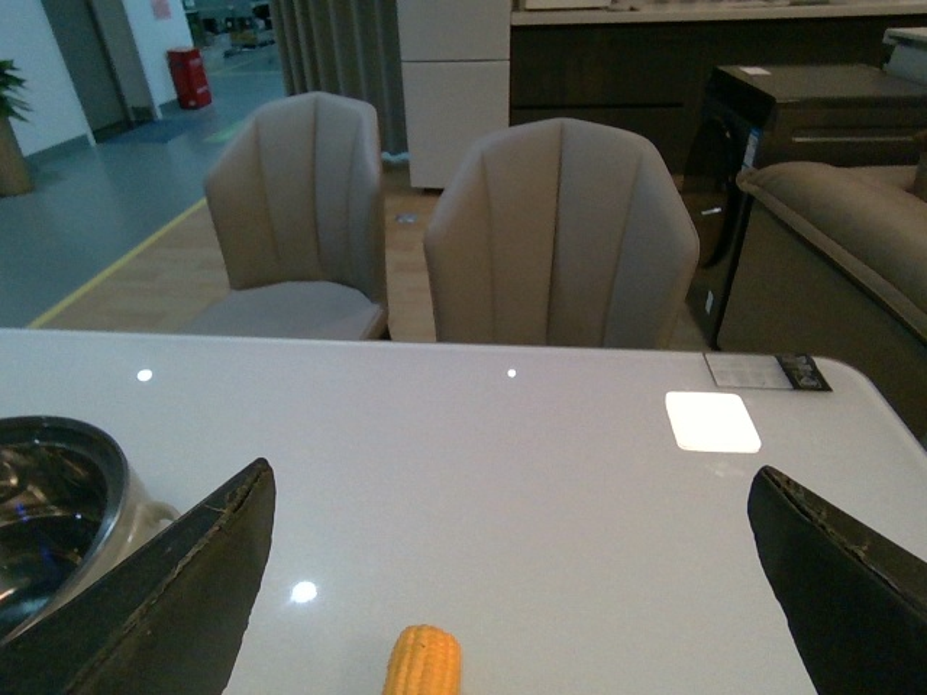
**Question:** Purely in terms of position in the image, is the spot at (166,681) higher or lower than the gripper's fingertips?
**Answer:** lower

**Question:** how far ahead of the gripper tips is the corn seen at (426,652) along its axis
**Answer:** 14.8 cm

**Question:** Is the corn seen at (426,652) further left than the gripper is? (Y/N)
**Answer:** Y

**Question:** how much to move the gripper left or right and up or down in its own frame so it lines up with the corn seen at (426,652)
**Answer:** 3.2 cm to the left / 28.1 cm down

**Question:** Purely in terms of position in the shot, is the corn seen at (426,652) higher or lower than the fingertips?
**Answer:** lower

